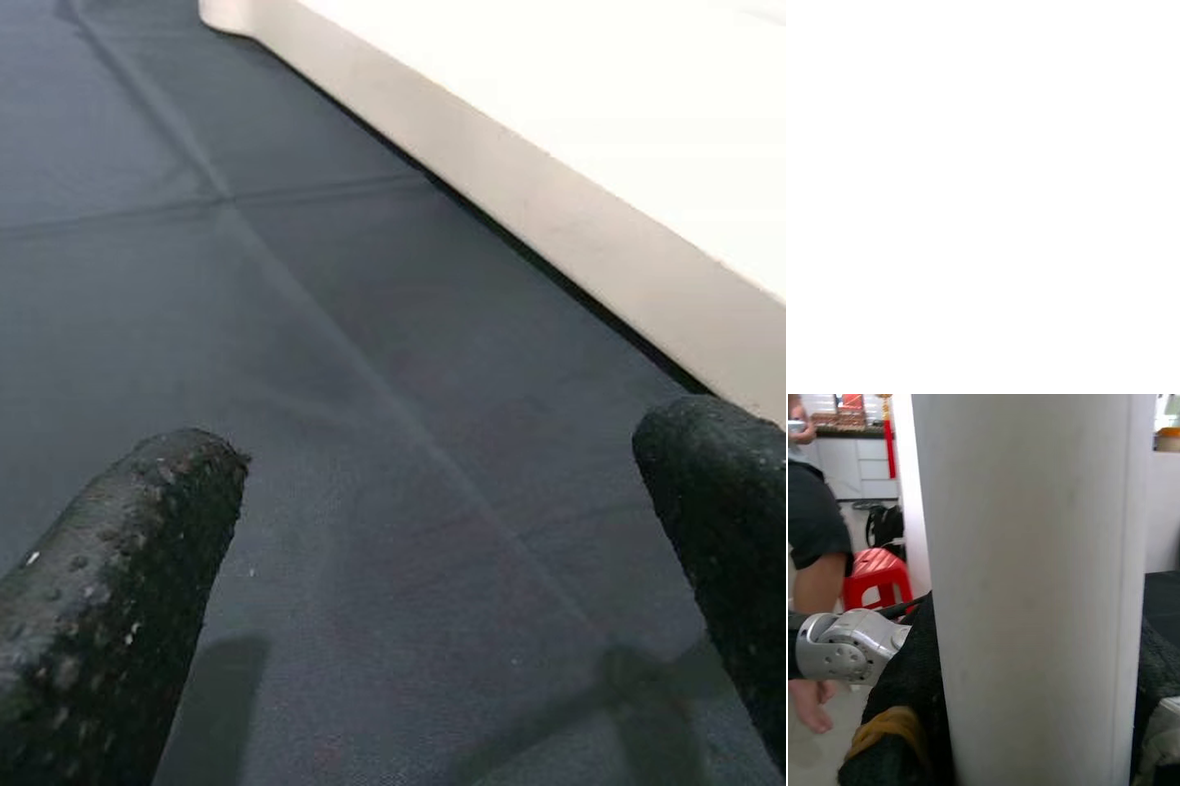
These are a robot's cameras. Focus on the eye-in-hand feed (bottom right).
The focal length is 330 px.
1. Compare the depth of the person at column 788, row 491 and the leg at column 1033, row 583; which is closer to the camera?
The leg, by the look of it.
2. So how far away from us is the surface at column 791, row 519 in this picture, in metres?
The surface at column 791, row 519 sits about 0.950 m away.
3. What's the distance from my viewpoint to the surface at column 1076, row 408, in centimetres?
5.0 cm from the camera.
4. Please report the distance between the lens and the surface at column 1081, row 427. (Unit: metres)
0.050 m, roughly.
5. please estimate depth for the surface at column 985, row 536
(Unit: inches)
Looks like 2.3 in.
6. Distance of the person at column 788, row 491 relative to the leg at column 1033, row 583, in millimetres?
Looks like 1094 mm.
